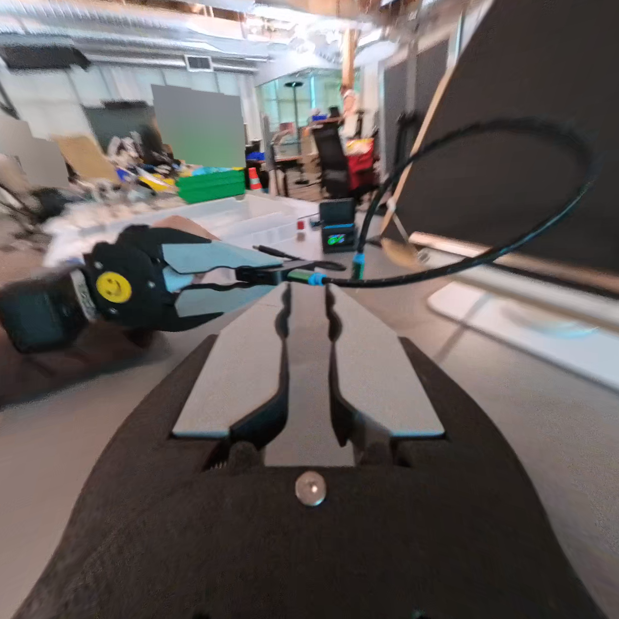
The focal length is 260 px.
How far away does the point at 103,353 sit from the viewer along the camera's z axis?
0.29 metres

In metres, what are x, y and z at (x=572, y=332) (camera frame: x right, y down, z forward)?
(0.277, 0.024, 0.273)

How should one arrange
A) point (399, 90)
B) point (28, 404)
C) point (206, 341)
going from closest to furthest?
point (206, 341), point (28, 404), point (399, 90)

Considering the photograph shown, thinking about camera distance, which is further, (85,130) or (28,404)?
(85,130)

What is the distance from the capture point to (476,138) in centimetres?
24.6

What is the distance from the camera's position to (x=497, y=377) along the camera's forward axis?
0.794 feet

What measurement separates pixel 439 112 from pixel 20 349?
0.40 m

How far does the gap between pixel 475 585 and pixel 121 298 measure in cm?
26.6

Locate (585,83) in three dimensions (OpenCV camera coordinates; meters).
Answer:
(0.212, -0.173, 0.199)

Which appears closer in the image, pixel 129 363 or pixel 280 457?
pixel 280 457

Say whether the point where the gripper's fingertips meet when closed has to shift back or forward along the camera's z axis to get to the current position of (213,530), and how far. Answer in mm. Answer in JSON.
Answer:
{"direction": "back", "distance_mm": 109}

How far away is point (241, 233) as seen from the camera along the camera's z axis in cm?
39.8

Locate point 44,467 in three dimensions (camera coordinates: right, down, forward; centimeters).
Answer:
(-21.0, 12.6, 20.6)

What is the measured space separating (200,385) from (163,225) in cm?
22.2

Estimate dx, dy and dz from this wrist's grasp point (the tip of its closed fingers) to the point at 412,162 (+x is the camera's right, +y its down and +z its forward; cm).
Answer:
(11.4, -14.8, 13.4)

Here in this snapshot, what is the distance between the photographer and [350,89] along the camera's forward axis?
469.3 cm

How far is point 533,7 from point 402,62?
1.789 ft

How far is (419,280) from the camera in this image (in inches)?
6.48

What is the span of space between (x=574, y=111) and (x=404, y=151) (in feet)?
1.94

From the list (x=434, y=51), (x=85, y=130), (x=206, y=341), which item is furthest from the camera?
(x=85, y=130)

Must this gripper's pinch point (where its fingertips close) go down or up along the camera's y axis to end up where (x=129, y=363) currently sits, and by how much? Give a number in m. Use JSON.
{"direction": "down", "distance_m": 0.077}

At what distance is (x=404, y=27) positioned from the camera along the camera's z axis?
499.5cm

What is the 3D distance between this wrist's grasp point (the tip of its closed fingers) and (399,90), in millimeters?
814

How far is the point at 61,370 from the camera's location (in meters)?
0.28

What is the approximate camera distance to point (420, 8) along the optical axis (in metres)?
4.46

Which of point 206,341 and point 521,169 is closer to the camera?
point 206,341

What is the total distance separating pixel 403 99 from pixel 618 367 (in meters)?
0.76
